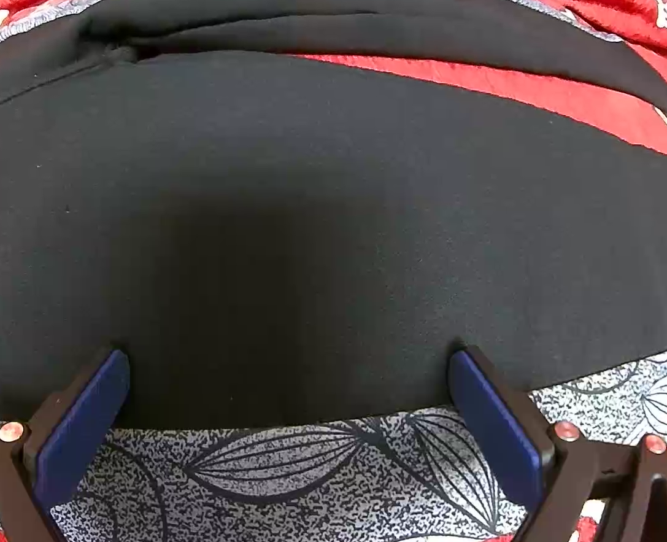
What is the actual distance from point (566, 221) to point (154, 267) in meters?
0.170

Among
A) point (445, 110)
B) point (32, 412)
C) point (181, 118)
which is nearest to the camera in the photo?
point (32, 412)

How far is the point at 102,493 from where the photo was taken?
0.087 meters

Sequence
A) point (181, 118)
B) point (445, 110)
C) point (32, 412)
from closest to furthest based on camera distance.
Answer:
point (32, 412), point (181, 118), point (445, 110)

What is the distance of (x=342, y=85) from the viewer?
0.496 ft

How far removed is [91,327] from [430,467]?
0.119 m

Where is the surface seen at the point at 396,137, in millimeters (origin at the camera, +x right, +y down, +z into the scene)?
(27, -54, 146)

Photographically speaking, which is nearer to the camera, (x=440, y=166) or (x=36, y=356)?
(x=36, y=356)

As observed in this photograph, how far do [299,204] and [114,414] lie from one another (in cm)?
9.2

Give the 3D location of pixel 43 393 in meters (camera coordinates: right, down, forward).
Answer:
(-0.096, 0.044, 0.095)

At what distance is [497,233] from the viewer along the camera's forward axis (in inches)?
5.47

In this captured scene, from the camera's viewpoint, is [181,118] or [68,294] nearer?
[68,294]

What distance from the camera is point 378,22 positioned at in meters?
0.160

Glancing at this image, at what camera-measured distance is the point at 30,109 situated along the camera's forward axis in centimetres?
12.7

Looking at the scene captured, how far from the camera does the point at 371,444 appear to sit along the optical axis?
0.107 meters

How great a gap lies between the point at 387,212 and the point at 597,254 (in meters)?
0.107

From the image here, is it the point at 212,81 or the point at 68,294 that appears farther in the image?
the point at 212,81

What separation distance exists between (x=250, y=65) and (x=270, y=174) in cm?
6.1

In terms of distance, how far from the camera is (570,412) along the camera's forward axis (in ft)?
0.385

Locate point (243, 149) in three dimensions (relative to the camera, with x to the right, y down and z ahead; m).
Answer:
(-0.033, -0.046, 0.134)

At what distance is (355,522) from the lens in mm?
96

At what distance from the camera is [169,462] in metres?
0.096

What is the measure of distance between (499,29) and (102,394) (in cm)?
27.2
